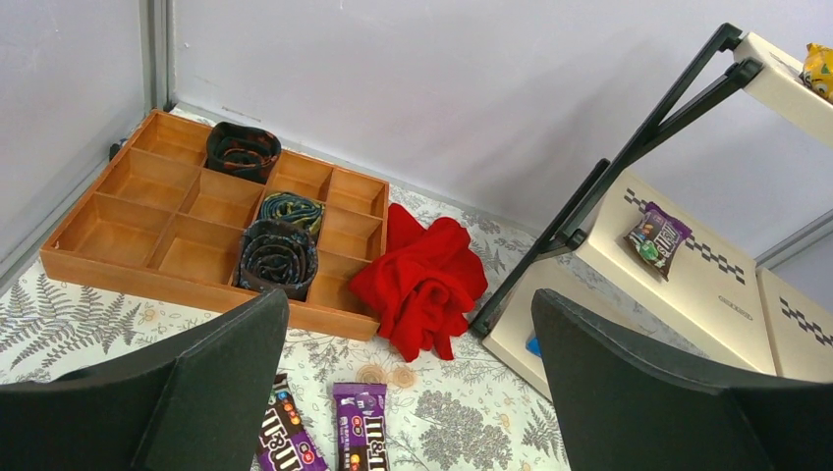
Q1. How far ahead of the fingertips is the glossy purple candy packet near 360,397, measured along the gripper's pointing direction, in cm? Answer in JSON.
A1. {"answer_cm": 8.2}

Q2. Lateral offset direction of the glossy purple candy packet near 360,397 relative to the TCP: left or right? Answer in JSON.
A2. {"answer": "left"}

